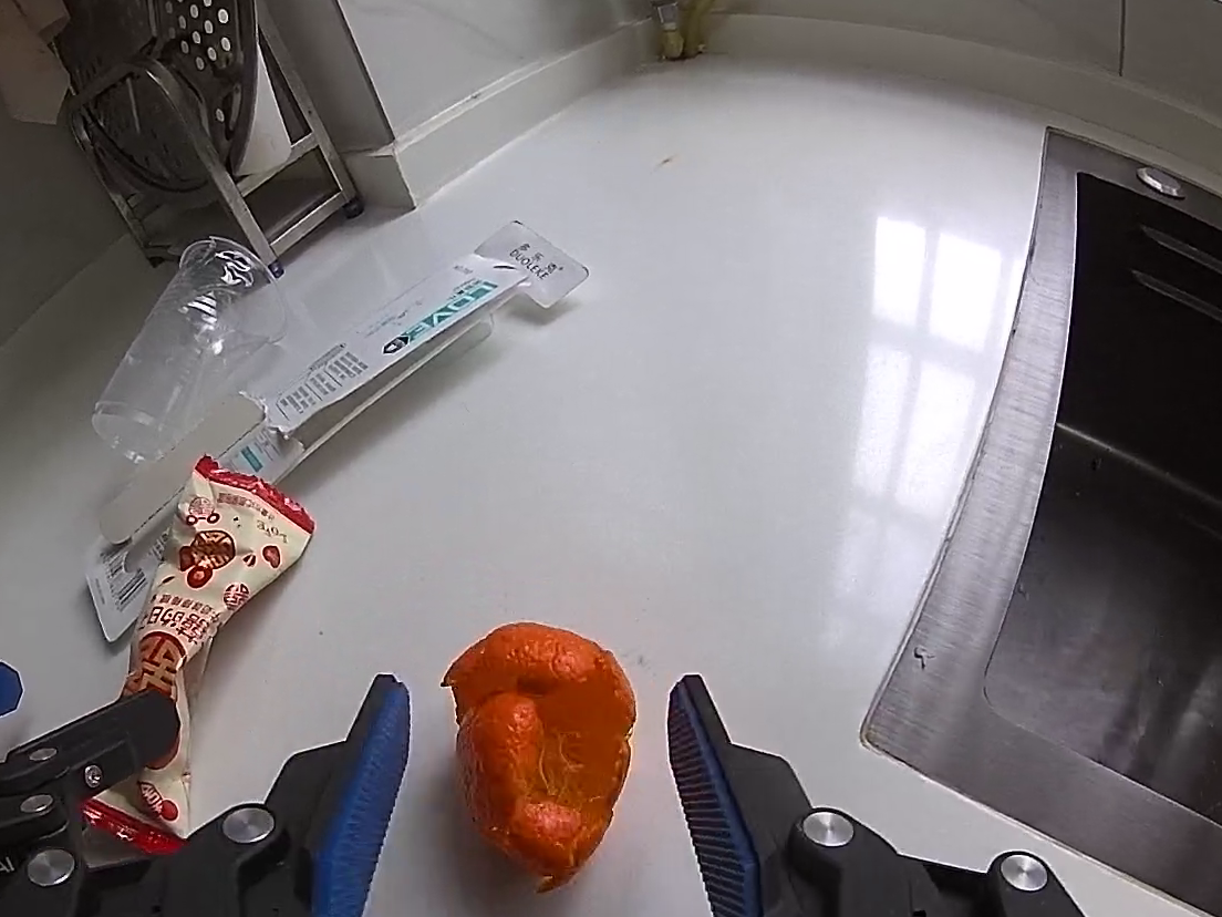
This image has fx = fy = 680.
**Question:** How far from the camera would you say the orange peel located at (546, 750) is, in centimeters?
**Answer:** 12.8 cm.

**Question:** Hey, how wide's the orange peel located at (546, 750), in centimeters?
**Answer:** 3.5 cm.

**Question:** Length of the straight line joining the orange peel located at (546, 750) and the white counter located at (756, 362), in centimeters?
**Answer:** 15.6 cm.

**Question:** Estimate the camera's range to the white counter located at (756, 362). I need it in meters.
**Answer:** 0.220 m.

